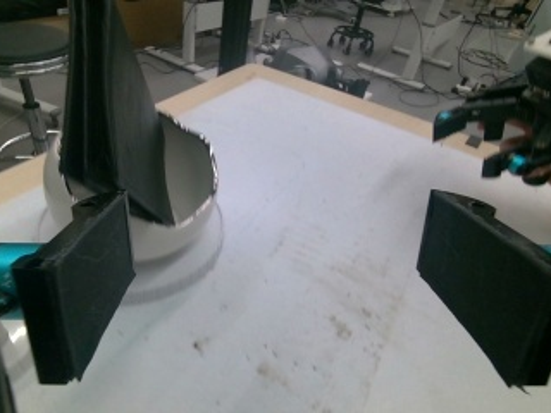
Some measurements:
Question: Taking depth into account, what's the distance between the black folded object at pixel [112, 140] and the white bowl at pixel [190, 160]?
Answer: The distance is about 174 mm.

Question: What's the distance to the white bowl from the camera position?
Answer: 340 mm from the camera.

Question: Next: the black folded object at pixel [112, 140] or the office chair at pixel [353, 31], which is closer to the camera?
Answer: Going with the black folded object.

